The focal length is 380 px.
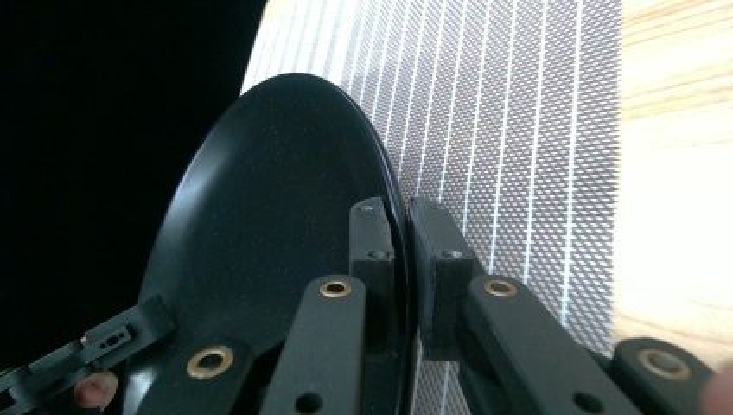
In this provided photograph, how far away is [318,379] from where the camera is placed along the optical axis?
0.050m

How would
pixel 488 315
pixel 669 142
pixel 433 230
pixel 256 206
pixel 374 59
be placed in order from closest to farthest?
pixel 488 315 < pixel 433 230 < pixel 669 142 < pixel 256 206 < pixel 374 59

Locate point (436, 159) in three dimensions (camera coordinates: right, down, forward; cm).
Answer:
(3.1, -2.1, 16.7)

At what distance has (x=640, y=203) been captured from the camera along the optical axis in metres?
0.109

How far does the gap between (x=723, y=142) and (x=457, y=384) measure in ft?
0.353

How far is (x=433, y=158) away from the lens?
6.63 inches

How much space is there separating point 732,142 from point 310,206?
0.142 metres

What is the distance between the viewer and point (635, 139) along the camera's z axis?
114mm

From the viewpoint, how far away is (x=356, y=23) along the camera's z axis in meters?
0.243

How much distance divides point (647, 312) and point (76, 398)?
0.884 feet

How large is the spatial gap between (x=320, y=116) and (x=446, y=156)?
5.9 cm

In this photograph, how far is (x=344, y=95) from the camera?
5.96 inches

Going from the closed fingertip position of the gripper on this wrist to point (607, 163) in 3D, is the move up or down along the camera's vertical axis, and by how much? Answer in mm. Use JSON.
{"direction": "up", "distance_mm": 20}

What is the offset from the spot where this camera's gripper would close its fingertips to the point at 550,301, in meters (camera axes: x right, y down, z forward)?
(0.050, 0.023, 0.006)

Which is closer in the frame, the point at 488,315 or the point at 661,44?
the point at 488,315

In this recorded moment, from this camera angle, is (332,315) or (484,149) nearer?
(332,315)

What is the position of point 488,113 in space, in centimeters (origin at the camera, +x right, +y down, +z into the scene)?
(5.0, -3.8, 15.4)

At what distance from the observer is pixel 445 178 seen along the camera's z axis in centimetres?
16.1

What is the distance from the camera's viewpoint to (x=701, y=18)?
0.362 feet

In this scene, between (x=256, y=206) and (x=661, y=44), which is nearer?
(x=661, y=44)

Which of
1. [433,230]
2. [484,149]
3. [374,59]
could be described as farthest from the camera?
[374,59]

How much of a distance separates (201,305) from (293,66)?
0.619 ft

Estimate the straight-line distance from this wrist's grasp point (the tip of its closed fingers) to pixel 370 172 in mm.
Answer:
25

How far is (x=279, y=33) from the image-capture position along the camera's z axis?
1.084 feet

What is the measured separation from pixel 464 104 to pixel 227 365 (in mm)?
144

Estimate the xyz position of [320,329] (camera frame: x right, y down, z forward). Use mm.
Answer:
(-7, 19, 59)

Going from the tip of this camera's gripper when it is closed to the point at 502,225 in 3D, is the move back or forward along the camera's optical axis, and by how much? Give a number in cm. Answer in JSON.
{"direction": "forward", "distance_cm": 2.5}
